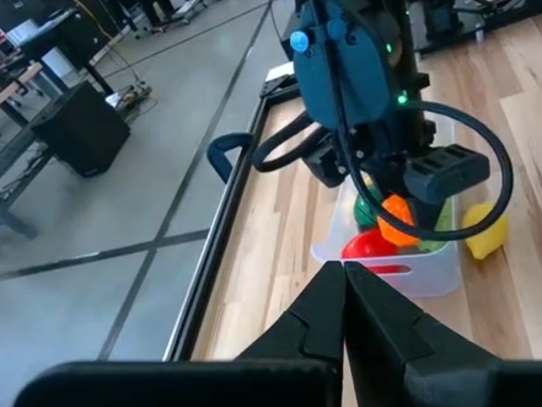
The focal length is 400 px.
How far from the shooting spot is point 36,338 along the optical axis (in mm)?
1984

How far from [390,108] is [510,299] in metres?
0.211

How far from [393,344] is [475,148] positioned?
49.4 centimetres

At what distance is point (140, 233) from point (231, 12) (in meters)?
3.296

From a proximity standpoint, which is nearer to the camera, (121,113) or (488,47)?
(488,47)

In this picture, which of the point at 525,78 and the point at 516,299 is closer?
the point at 516,299

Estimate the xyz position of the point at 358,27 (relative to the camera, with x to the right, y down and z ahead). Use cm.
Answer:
(5.4, -10.8, 24.2)

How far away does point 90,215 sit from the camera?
8.754ft

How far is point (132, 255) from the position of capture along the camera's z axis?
2.101 meters

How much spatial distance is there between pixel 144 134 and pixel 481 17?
2937 millimetres

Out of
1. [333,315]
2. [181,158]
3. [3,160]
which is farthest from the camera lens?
[3,160]

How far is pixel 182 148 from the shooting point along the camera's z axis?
274.3cm

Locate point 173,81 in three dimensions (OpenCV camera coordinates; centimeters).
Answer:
(-88.2, -112.3, 380.8)

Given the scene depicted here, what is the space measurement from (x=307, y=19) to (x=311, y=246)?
305 millimetres

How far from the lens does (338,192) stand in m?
0.550

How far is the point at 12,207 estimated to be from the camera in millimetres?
3363

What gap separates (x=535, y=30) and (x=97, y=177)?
2999 mm

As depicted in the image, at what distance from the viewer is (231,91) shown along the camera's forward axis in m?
3.025

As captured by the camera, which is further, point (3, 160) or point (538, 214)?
point (3, 160)

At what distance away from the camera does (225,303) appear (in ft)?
1.665

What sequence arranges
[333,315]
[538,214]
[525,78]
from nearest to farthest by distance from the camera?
1. [333,315]
2. [538,214]
3. [525,78]

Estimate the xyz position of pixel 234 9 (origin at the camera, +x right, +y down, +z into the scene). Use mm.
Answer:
(-406, -2220, 4648)

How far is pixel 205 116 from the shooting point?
2932 millimetres
